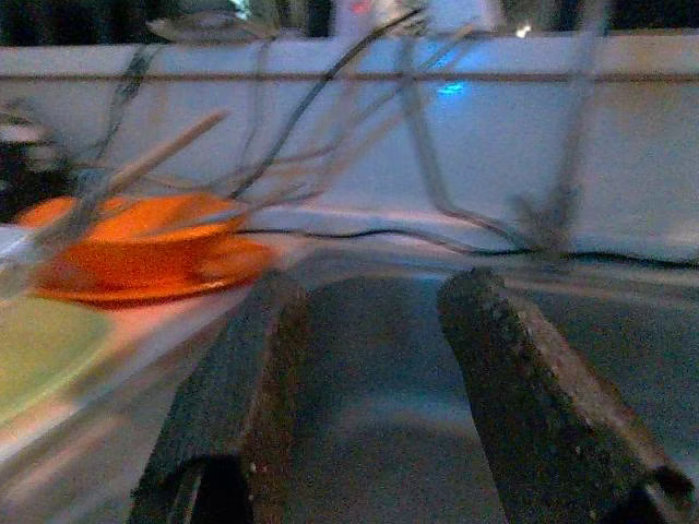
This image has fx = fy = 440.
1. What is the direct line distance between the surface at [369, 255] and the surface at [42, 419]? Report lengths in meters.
0.335
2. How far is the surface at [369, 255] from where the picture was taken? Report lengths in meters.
0.487
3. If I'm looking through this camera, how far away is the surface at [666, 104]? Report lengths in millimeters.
420
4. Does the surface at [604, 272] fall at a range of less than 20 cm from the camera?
no
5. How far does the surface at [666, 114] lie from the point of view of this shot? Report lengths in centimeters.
42.3
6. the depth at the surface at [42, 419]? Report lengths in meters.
0.209
